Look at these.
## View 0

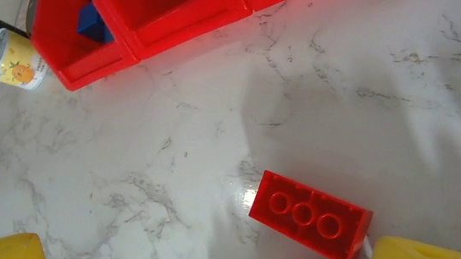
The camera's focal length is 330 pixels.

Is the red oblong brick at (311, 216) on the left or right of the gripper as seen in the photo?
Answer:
Right
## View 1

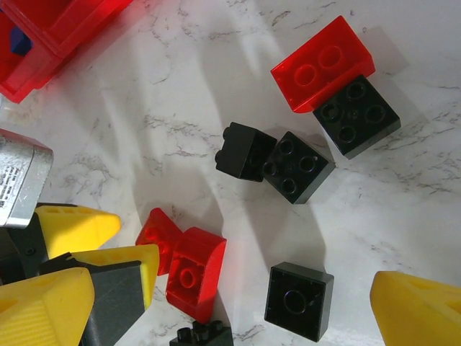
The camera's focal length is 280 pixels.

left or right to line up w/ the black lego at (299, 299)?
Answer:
Right
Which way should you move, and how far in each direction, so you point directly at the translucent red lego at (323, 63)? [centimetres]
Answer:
Right by 5.0 cm; up by 6.3 cm
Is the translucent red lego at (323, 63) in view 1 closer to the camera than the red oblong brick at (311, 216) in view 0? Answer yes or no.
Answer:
Yes
